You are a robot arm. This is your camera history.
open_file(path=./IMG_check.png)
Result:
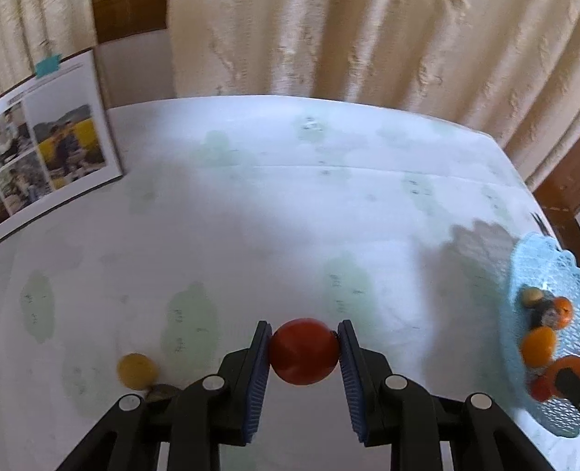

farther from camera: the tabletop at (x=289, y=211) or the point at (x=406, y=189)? The point at (x=406, y=189)
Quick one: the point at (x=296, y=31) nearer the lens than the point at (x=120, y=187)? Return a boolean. False
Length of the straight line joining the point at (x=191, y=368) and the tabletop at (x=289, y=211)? 0.156 m
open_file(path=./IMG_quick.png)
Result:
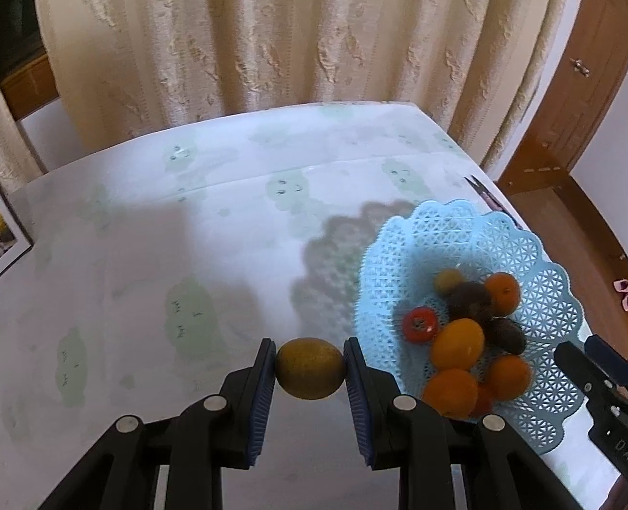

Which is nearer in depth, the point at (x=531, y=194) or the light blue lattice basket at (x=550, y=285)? The light blue lattice basket at (x=550, y=285)
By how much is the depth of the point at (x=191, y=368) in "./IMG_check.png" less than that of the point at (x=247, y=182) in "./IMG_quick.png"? 0.132 m
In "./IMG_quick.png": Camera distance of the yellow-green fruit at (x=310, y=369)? 0.107 m
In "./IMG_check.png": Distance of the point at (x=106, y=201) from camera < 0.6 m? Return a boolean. True
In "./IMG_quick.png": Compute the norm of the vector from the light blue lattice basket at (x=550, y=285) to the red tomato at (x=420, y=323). 0.145 m
